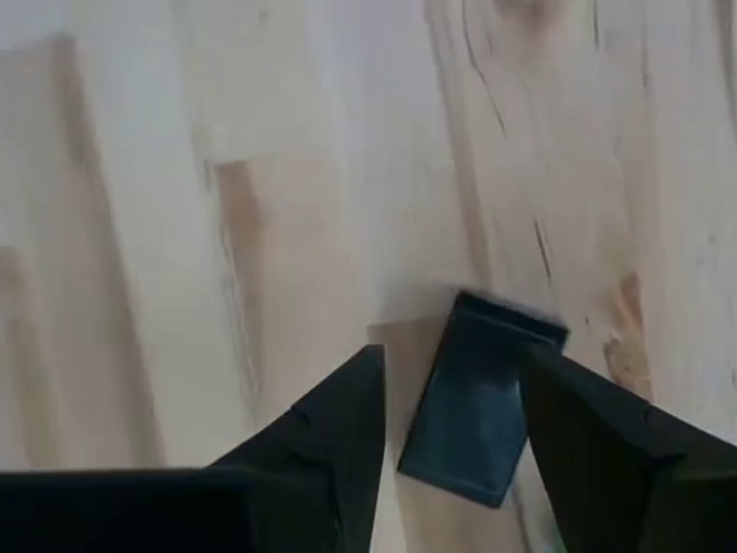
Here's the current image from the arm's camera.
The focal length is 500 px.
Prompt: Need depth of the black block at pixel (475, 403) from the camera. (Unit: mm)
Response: 150 mm.

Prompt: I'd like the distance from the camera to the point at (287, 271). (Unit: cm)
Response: 17.7 cm.

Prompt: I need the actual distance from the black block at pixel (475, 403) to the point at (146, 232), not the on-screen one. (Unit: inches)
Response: 5.2 in.

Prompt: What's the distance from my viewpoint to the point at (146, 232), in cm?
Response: 19.0 cm.

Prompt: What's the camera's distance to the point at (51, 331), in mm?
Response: 205 mm.

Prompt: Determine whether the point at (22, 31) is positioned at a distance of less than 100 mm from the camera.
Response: No.

